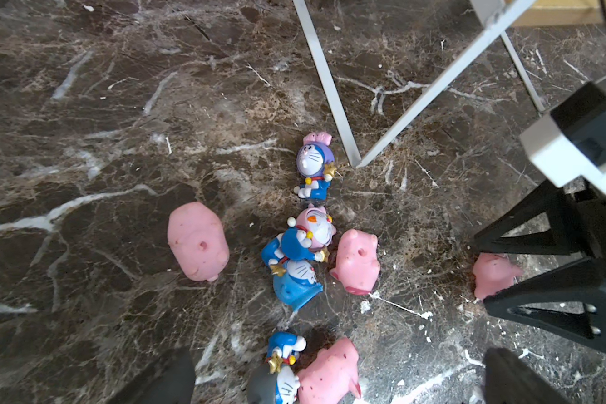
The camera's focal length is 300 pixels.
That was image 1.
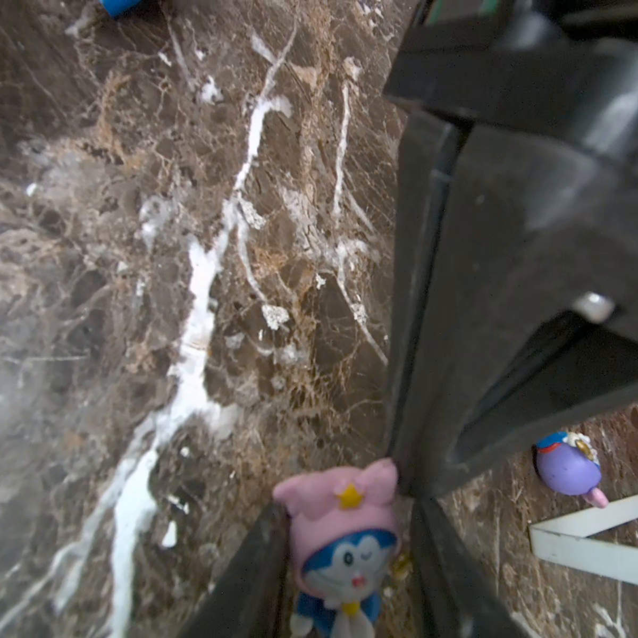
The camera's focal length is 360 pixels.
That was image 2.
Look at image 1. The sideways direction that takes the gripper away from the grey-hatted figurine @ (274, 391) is right.
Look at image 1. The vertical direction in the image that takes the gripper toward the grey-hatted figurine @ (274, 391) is down.
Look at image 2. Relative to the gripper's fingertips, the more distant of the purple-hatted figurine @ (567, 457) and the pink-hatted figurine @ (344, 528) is the purple-hatted figurine.
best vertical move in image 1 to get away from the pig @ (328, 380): up
